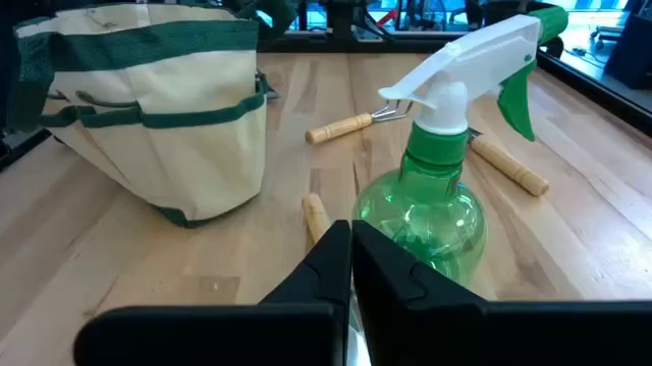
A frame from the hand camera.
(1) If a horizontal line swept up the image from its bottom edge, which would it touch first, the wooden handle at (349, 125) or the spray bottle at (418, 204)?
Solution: The spray bottle.
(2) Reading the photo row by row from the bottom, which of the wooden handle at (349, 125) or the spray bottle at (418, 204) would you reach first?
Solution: The spray bottle.
